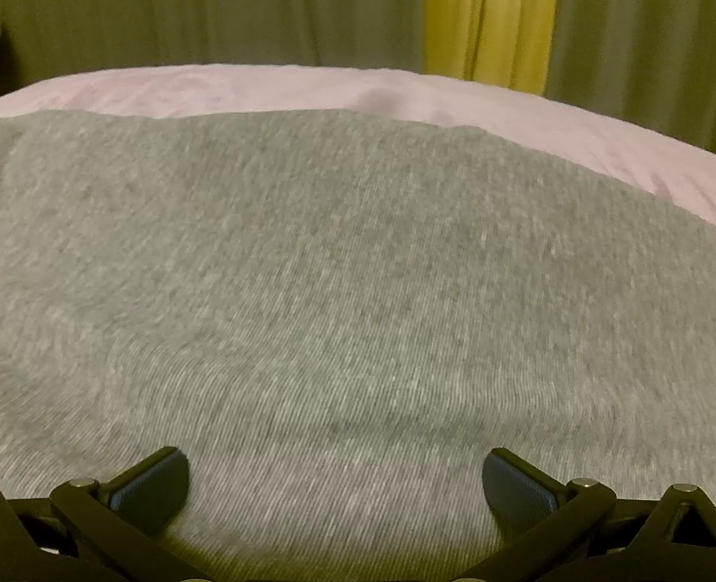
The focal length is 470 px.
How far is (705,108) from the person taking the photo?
0.952 m

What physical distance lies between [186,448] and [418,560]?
2.67 inches

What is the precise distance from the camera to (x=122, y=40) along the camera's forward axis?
1.043 m

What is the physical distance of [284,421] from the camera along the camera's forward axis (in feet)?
0.403

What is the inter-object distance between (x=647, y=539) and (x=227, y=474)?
9.9cm

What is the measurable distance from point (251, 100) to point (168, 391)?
0.744ft

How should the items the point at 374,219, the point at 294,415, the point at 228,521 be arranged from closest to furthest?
1. the point at 228,521
2. the point at 294,415
3. the point at 374,219

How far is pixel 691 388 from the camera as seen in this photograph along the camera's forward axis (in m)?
0.145

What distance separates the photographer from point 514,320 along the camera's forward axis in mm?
156

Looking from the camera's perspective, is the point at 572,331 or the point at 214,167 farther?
the point at 214,167

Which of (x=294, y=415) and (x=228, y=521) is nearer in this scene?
(x=228, y=521)

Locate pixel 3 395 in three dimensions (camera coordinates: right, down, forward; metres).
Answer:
(-0.119, 0.031, 0.120)

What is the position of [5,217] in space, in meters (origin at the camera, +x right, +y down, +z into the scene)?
(-0.187, -0.046, 0.196)

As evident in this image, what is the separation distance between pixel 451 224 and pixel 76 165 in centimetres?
21.1

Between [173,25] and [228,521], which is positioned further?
[173,25]

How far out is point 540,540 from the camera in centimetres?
6.9

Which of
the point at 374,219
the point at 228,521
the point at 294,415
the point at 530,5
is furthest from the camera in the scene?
the point at 530,5

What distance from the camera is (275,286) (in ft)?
0.523

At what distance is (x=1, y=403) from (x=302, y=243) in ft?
0.408

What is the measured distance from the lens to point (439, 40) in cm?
100.0

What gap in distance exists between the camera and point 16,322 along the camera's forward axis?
0.471 feet

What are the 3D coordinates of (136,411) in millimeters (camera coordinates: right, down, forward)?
(-64, 34, 121)

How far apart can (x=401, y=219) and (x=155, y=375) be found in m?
0.112
